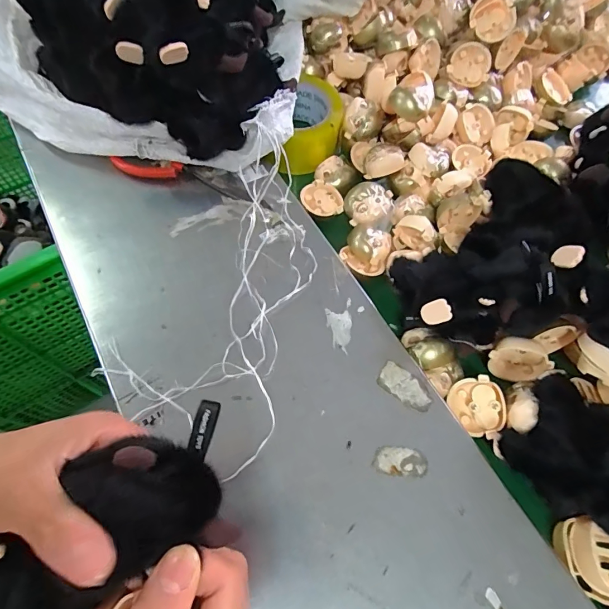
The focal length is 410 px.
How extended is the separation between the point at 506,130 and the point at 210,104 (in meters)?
0.354

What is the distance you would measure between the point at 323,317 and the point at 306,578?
20.3 cm

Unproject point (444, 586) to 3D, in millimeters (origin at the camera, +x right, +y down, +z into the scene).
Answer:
(98, 198, 286)

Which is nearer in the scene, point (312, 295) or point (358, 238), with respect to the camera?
point (312, 295)

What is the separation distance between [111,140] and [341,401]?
356mm

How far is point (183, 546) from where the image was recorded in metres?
0.188

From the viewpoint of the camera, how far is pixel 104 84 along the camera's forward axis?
38.9cm

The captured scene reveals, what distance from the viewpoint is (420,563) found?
0.291 m

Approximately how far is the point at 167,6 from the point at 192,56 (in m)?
0.042

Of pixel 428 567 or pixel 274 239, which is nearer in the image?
pixel 428 567

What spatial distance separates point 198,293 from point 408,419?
0.219 m

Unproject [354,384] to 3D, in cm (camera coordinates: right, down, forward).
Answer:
(4.3, 6.9, 35.2)

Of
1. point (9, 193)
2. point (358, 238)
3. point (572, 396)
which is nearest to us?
point (572, 396)

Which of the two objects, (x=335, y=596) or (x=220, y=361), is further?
(x=220, y=361)

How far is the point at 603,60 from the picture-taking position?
0.574 metres

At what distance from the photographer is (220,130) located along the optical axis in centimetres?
39.8

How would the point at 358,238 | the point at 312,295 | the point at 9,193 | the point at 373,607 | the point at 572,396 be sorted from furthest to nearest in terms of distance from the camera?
the point at 9,193
the point at 358,238
the point at 312,295
the point at 572,396
the point at 373,607

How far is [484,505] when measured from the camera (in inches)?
12.22

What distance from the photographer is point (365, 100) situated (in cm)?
48.5

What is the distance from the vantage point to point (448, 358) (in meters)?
0.376

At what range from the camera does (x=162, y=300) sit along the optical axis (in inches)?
14.92

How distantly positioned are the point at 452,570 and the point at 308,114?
0.506 meters

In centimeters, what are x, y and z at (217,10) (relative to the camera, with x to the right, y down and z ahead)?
(-8.2, -27.9, 38.3)
